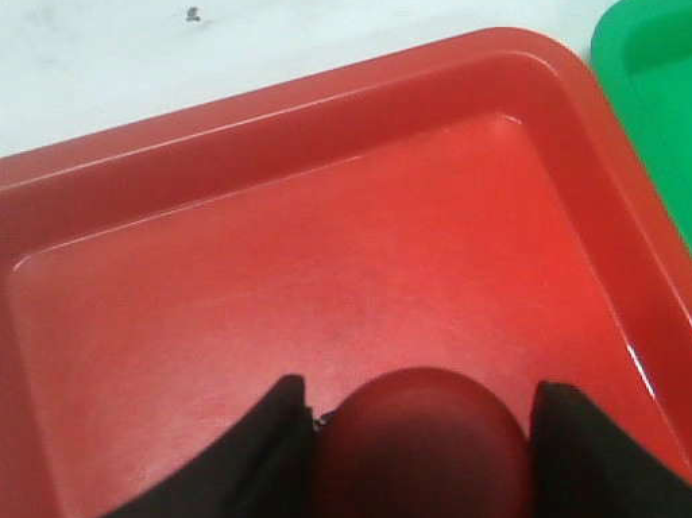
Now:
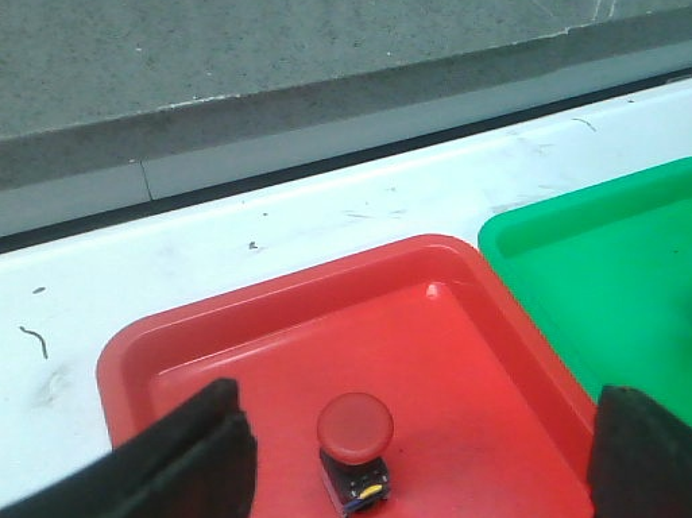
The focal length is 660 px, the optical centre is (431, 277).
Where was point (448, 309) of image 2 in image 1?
[519, 164]
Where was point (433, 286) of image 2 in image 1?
[499, 122]
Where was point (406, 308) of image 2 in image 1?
[453, 160]
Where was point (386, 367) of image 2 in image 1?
[414, 271]
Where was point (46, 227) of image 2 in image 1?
out of view
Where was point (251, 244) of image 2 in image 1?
[191, 13]
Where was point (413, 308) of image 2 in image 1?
[463, 160]
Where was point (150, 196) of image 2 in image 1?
out of view
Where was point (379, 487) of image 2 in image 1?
out of view
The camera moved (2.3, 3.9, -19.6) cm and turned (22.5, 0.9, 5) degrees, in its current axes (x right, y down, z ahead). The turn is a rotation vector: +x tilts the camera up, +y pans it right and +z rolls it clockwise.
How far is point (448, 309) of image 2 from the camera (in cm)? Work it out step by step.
Match in image 1: (519, 164)
Lens distortion: small
Corrected for the turn = (519, 164) rotated by (-22.5, -0.9, -5) degrees = (510, 419)
Shift in y = 419 − 309 = 110 px
Pixels from centre = 419 − 277 = 142 px
Depth = (focal length × move down − pixels from centre × move ahead) / shift = (660 × 3.9 − 142 × (-19.6)) / 110 = (2574 − (-2783.2)) / 110 = 5357.2 / 110 = 48.7 cm
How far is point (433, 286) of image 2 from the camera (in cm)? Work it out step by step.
Match in image 1: (499, 122)
Lens distortion: small
Corrected for the turn = (499, 122) rotated by (-22.5, -0.9, -5) degrees = (485, 380)
Shift in y = 380 − 286 = 94 px
Pixels from centre = 380 − 277 = 103 px
Depth = (focal length × move down − pixels from centre × move ahead) / shift = (660 × 3.9 − 103 × (-19.6)) / 94 = (2574 − (-2018.8)) / 94 = 4592.8 / 94 = 48.9 cm
